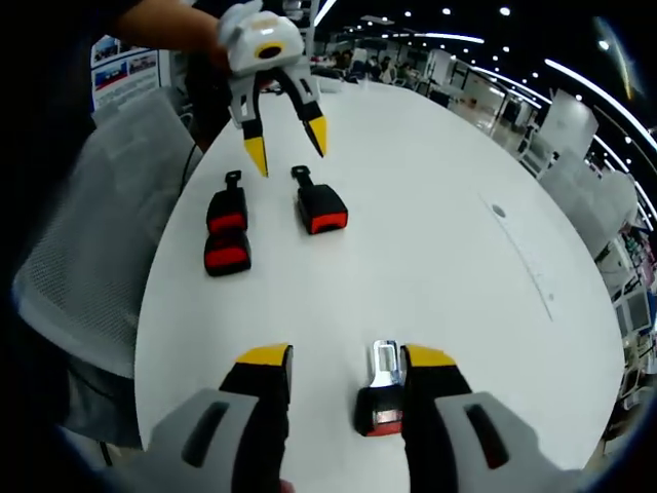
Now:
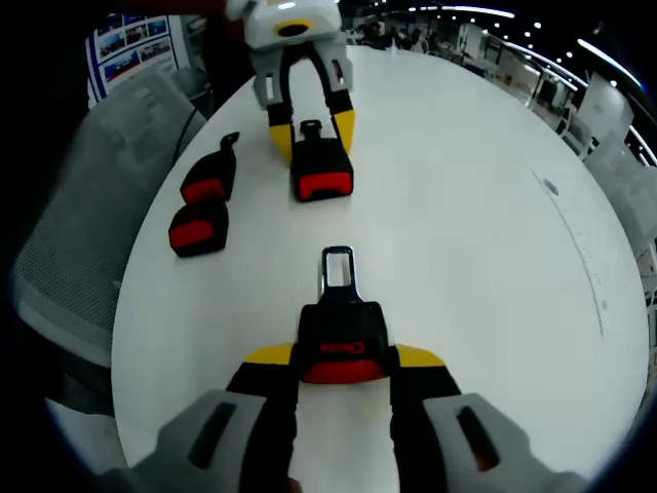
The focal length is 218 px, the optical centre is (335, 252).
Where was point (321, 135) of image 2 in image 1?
[312, 180]
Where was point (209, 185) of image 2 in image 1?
[233, 219]
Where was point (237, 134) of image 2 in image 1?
[239, 172]
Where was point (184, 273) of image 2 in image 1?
[216, 291]
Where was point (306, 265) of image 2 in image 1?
[319, 281]
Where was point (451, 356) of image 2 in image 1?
[427, 336]
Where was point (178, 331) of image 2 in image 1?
[216, 339]
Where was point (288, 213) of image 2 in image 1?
[301, 244]
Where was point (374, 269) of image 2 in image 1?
[366, 281]
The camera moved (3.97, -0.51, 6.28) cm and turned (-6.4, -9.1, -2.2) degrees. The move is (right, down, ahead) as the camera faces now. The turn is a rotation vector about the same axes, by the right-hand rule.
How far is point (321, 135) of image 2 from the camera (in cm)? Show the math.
Same point in image 1: (312, 180)
Lens distortion: too large to triangulate
Depth by eye ≈ 24.9 cm
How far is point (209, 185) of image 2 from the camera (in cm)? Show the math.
Same point in image 1: (233, 219)
Lens distortion: too large to triangulate
Depth by eye ≈ 16.9 cm
